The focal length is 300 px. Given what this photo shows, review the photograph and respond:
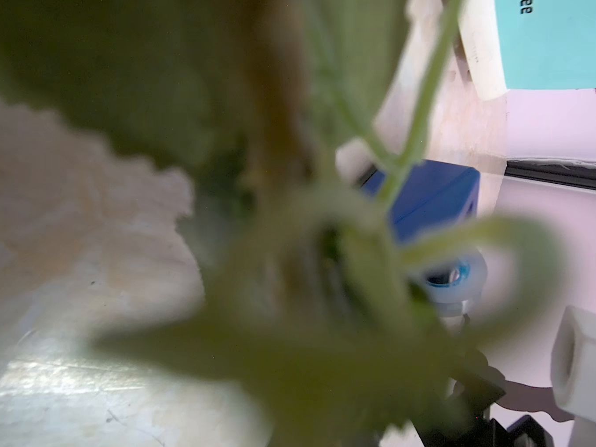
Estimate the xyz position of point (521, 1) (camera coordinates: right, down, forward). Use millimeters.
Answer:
(167, -154, 196)

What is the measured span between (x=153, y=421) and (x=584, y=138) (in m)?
0.89

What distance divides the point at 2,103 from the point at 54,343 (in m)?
0.06

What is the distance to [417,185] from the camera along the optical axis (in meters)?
0.18

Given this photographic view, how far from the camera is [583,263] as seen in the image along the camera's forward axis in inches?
25.31

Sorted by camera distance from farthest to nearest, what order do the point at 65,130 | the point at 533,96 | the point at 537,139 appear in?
the point at 537,139 → the point at 533,96 → the point at 65,130

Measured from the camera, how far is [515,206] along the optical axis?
756mm

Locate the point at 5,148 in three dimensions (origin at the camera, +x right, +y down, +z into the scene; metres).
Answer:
(-0.070, -0.017, 0.074)

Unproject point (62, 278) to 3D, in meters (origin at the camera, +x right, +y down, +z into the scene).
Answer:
(-0.067, 0.014, 0.091)

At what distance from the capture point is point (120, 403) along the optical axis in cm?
11.4

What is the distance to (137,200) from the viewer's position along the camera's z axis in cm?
9.9

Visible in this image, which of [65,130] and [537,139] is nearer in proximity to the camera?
[65,130]

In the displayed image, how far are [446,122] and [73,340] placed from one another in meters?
0.33

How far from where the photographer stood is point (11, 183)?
0.08 meters

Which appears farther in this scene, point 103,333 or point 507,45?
point 507,45

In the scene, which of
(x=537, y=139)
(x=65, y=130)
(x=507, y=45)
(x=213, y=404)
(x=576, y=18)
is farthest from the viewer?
(x=537, y=139)

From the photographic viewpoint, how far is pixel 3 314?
0.274 ft

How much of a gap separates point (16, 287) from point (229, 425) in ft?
0.39

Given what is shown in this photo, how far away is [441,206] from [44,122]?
169 millimetres

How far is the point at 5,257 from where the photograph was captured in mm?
80

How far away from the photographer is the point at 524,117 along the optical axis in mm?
626

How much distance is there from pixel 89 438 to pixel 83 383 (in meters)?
0.02

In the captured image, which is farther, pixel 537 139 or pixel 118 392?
pixel 537 139
